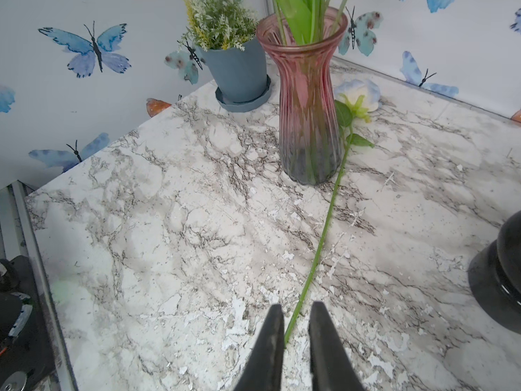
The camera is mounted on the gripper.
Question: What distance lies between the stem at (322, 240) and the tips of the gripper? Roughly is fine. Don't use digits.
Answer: twenty-four centimetres

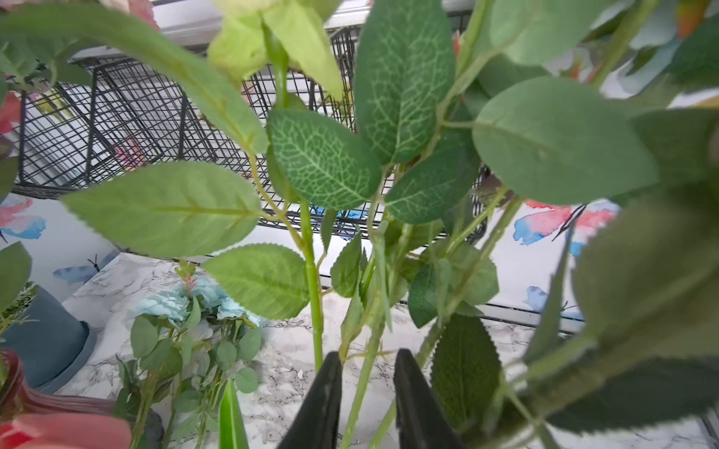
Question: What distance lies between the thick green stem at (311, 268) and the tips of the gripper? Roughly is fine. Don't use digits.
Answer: five centimetres

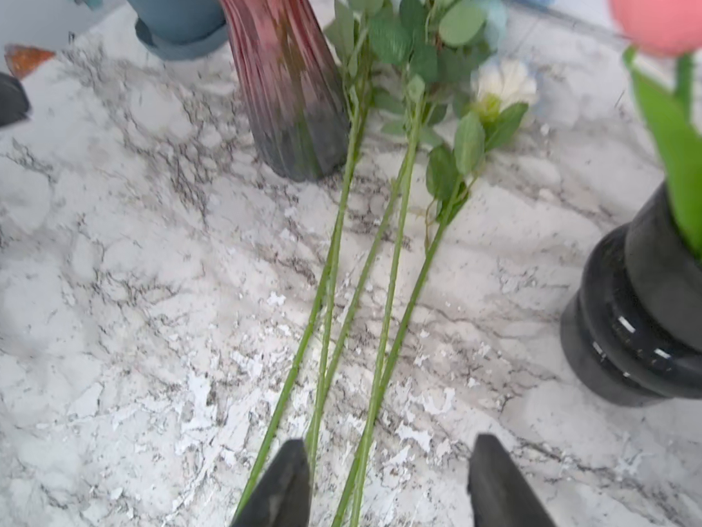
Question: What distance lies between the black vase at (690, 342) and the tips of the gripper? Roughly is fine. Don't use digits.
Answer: nineteen centimetres

